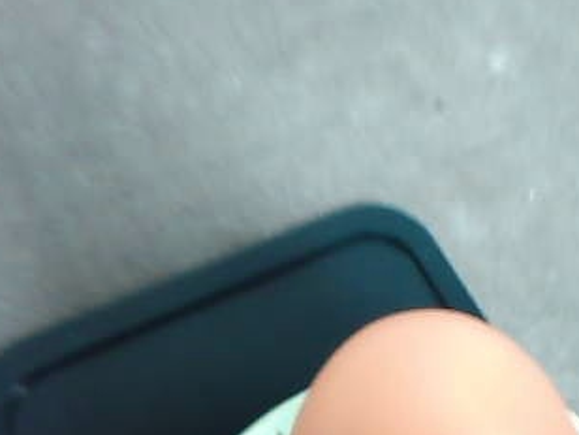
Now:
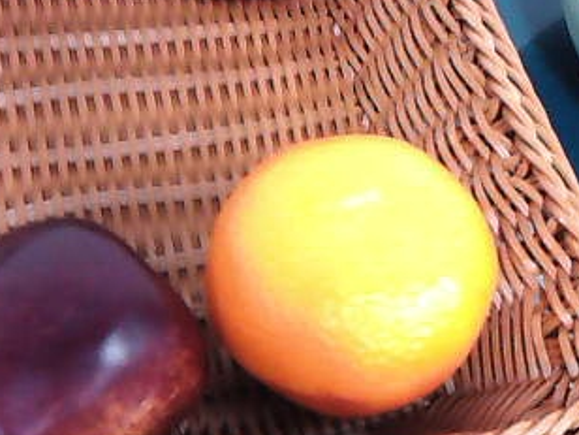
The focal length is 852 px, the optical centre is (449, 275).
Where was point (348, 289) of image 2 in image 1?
out of view
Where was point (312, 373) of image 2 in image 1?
out of view
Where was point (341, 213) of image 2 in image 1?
out of view
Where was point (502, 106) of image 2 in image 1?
out of view
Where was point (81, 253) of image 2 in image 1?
out of view
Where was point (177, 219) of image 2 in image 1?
out of view
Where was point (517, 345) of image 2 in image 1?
out of view
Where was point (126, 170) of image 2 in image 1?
out of view
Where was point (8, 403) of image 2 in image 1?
out of view
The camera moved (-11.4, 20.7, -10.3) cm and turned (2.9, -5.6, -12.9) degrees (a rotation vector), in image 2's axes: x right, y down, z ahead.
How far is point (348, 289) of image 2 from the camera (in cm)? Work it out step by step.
Match in image 1: out of view, so can't triangulate
Depth by eye ≈ 20.4 cm
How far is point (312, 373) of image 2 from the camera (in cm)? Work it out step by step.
Match in image 1: out of view, so can't triangulate
Depth by eye ≈ 20.7 cm
